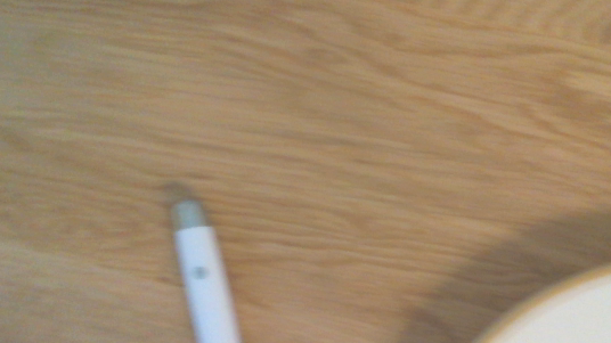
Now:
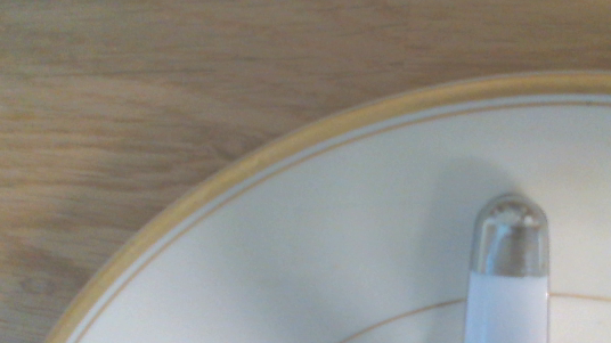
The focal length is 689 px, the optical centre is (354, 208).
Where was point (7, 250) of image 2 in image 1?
[400, 306]
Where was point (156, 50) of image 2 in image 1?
[506, 210]
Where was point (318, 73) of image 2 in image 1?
[595, 236]
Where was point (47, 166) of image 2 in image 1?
[433, 263]
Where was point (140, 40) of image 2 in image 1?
[497, 203]
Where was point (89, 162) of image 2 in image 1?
[458, 264]
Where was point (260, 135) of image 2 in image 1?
[559, 263]
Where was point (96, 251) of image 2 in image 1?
[455, 314]
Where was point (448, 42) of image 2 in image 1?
out of view
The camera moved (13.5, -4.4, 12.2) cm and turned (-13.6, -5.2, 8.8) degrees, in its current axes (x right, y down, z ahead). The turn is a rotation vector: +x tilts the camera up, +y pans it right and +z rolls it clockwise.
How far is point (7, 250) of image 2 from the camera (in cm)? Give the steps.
Match in image 1: (400, 306)
Lens distortion: small
Without the rotation = (400, 306) rotated by (13.6, 5.2, -8.8) degrees = (465, 129)
Parallax in x = 465 − 7 = 458 px
Pixels from centre = 465 − 354 = 111 px
Depth = (focal length × move right − pixels from centre × move ahead) / parallax = (689 × 13.5 − 111 × 12.2) / 458 = (9301.5 − 1354.2) / 458 = 7947.3 / 458 = 17.4 cm
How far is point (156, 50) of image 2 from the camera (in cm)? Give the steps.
Match in image 1: (506, 210)
Lens distortion: small
Without the rotation = (506, 210) rotated by (13.6, 5.2, -8.8) degrees = (565, 12)
Parallax in x = 565 − 156 = 409 px
Pixels from centre = 565 − 354 = 211 px
Depth = (focal length × move right − pixels from centre × move ahead) / parallax = (689 × 13.5 − 211 × 12.2) / 409 = (9301.5 − 2574.2) / 409 = 6727.3 / 409 = 16.4 cm
